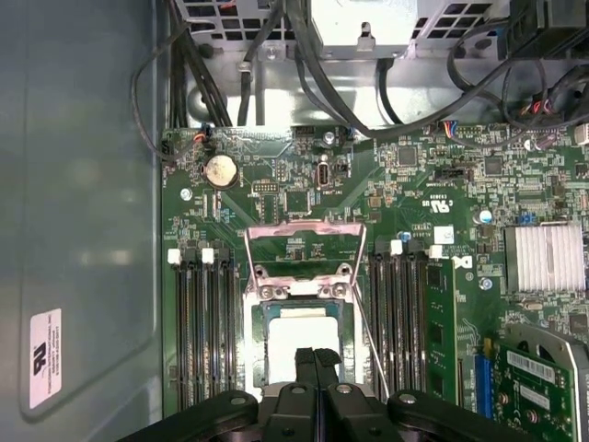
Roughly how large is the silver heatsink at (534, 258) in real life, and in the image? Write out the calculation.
True size ≈ 4.8 cm
Edges: (507, 260), (582, 256)
Size in pixels = √((582 − 507)² + (260 − 256)²) = 75 px
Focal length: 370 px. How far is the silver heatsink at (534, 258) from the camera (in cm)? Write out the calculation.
Distance from the camera = focal length × true size ÷ size in pixels = 370 × 4.8 ÷ 75 = 23.7 cm
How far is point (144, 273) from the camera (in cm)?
21.5
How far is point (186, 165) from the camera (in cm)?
24.0
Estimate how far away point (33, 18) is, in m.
0.12
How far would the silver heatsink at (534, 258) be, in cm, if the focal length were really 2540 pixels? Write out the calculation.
Distance from the camera = focal length × true size ÷ size in pixels = 2540 × 4.8 ÷ 75 = 162.6 cm
